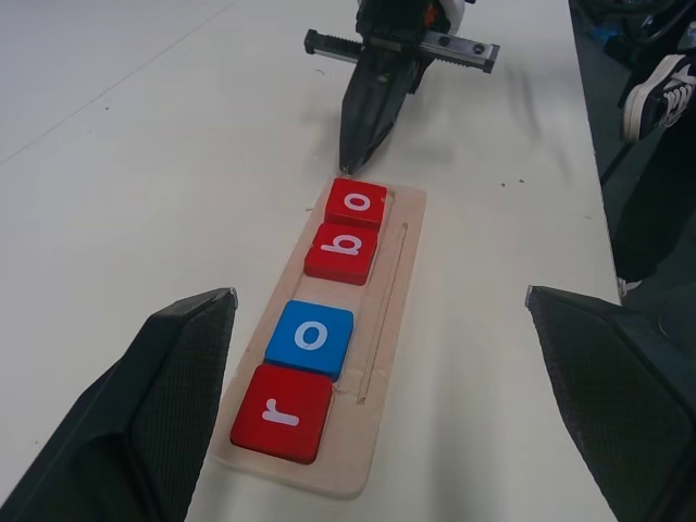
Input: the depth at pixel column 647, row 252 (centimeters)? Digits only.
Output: 91.3
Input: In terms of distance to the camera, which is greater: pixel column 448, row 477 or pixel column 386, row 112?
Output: pixel column 386, row 112
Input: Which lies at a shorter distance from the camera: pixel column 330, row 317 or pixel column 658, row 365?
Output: pixel column 658, row 365
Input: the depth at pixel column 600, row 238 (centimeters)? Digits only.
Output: 23.1
